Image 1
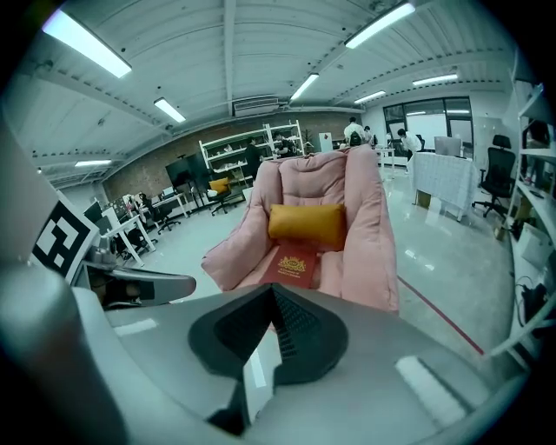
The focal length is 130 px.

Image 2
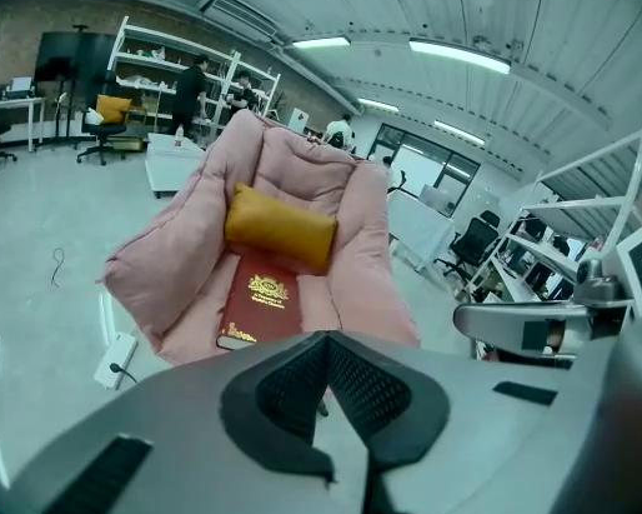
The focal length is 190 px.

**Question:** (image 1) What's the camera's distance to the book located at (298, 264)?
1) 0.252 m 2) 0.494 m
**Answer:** 2

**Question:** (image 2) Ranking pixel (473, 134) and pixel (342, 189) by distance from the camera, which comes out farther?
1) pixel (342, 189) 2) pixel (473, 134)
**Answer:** 2

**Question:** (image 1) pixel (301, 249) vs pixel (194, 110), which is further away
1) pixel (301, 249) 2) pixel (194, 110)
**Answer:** 2

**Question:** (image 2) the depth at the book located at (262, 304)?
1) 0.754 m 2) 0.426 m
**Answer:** 2

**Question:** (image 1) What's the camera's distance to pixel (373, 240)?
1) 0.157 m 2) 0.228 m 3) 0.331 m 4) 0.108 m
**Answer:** 3

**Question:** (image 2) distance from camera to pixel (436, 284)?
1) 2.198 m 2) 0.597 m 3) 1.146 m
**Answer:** 1

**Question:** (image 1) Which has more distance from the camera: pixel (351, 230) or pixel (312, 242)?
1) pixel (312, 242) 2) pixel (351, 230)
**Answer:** 1

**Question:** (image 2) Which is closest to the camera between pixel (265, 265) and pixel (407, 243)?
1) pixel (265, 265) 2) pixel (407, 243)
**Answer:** 1

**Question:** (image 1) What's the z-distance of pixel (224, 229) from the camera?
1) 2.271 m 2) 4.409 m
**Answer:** 1

